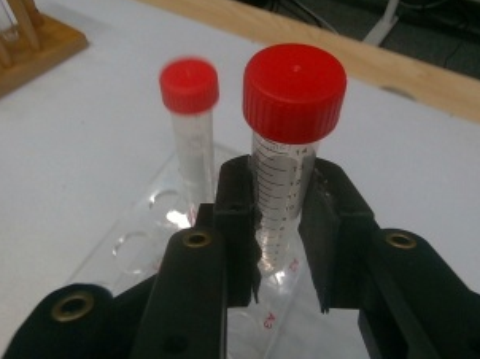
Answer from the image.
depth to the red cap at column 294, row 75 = 2.6 inches
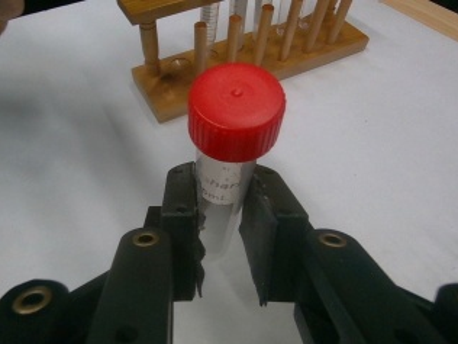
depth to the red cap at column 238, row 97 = 2.3 inches
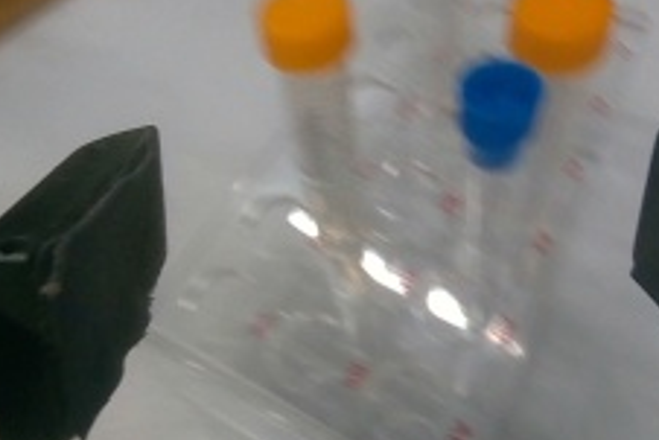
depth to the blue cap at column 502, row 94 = 4.7 inches
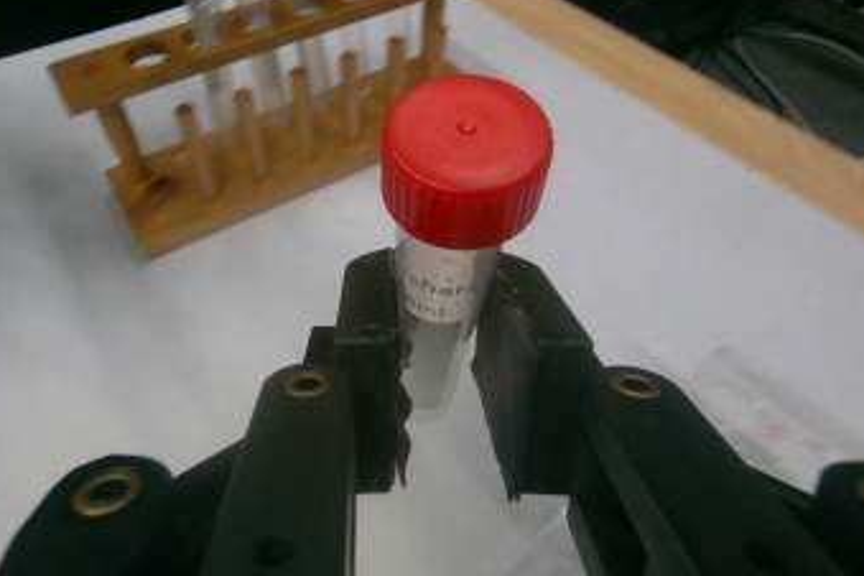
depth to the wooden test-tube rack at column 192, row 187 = 12.3 inches
